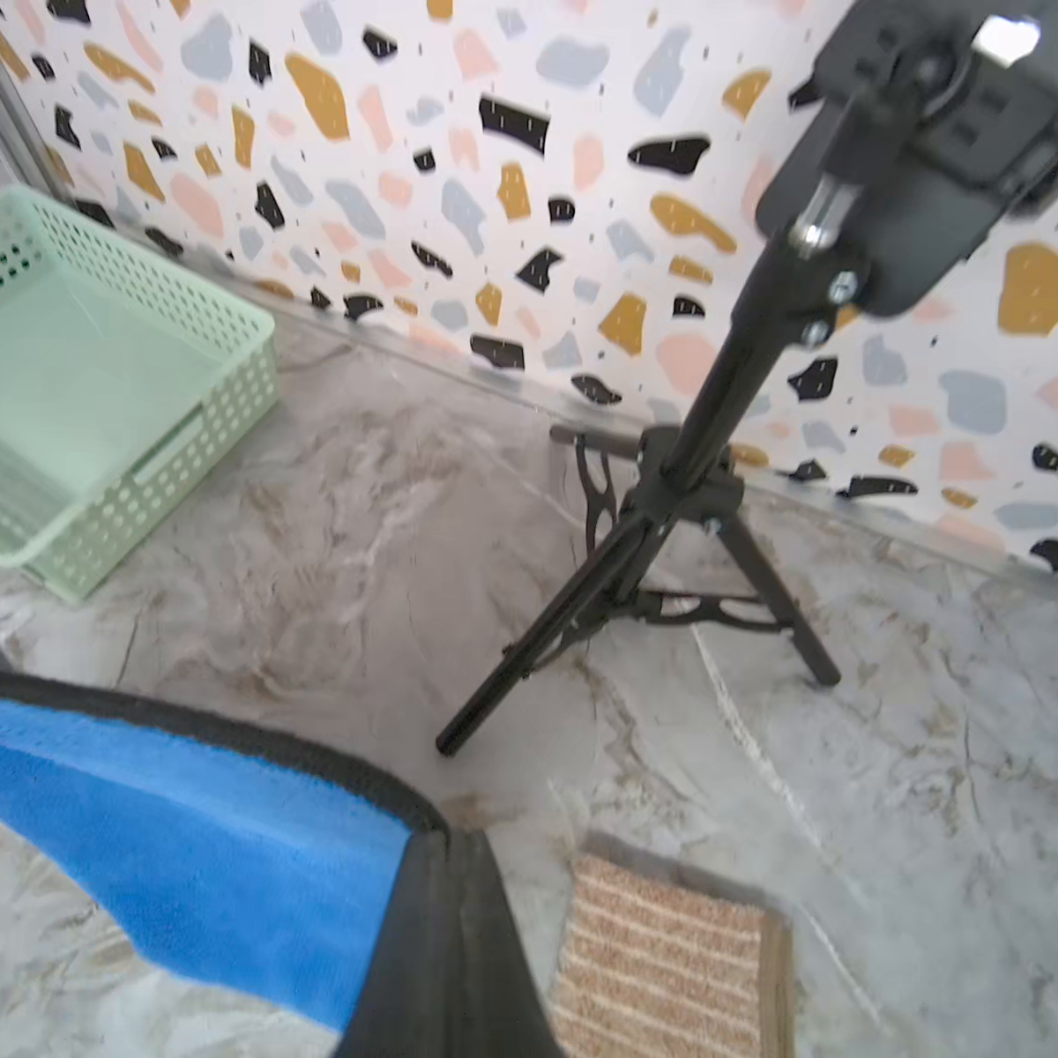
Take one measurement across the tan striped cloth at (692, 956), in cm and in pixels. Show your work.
Actual span ≈ 12.7 cm
Edges: (561, 956), (790, 956)
Span in pixels = 790 − 561 = 229 px
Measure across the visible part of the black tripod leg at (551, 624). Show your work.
Actual span ≈ 19.2 cm
Edges: (440, 752), (646, 517)
Span in pixels = √((646 − 440)² + (752 − 517)²) = 313 px
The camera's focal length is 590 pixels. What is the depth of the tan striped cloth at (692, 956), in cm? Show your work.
Distance = focal length × actual span ÷ span in pixels = 590 × 12.7 ÷ 229 = 32.7 cm
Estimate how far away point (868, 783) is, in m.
0.390
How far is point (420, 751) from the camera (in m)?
0.398
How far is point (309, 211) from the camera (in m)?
0.545
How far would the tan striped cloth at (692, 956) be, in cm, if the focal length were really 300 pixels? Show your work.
Distance = focal length × actual span ÷ span in pixels = 300 × 12.7 ÷ 229 = 16.6 cm
